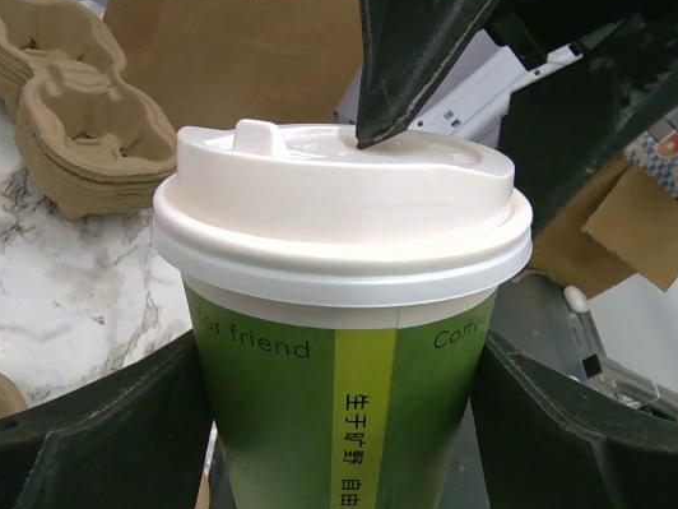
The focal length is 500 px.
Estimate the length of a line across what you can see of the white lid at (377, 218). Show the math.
Physical size ≈ 7.5 cm
Endpoints: (154, 205), (529, 227)
Size in pixels = √((529 − 154)² + (227 − 205)²) = 376 px
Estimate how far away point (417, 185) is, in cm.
8.5
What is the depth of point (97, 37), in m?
0.444
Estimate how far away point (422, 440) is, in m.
0.115
